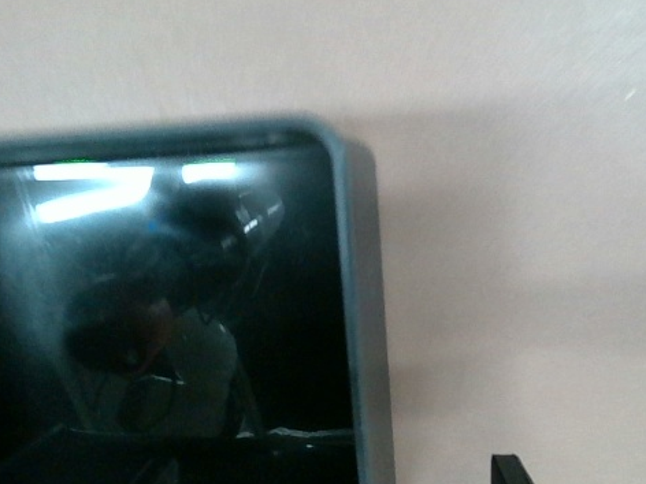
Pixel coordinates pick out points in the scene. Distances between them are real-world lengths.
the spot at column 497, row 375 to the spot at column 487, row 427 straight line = 3.1cm.
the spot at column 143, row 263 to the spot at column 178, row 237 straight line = 2.7cm.
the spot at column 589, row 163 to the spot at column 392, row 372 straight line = 14.0cm.
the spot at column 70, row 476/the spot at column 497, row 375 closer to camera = The spot at column 497, row 375.
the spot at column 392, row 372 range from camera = 27.3cm.
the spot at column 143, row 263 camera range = 28.7cm.
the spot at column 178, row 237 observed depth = 27.7cm.
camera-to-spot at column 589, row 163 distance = 22.8cm.
